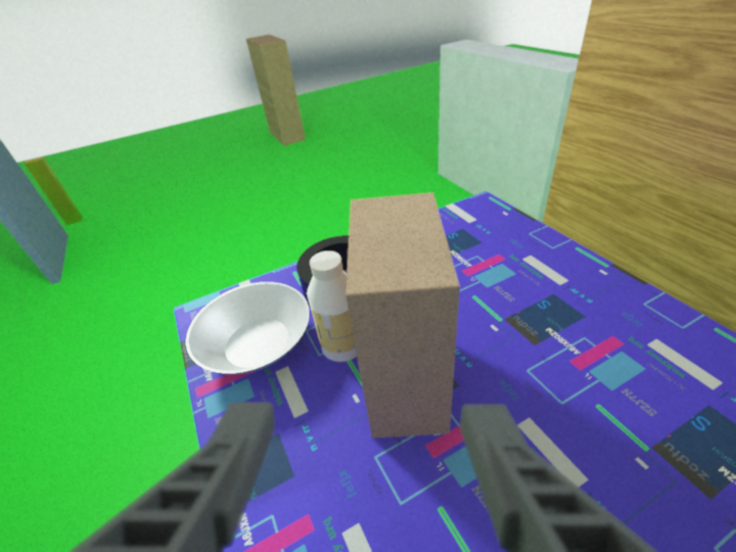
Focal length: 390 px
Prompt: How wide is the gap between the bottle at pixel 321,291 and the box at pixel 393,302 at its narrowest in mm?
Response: 7

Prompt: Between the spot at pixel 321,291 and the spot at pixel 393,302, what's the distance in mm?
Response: 142

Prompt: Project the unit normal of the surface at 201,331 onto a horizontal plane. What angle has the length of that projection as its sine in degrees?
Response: 51

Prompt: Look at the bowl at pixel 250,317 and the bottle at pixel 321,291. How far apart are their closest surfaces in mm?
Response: 9

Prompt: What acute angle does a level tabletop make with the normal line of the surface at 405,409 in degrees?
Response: 0

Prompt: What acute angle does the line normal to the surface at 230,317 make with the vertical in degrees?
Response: 44

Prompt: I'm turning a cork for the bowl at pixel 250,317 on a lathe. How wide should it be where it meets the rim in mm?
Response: 134

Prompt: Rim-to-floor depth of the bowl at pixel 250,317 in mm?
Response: 33

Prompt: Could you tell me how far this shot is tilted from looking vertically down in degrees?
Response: 50

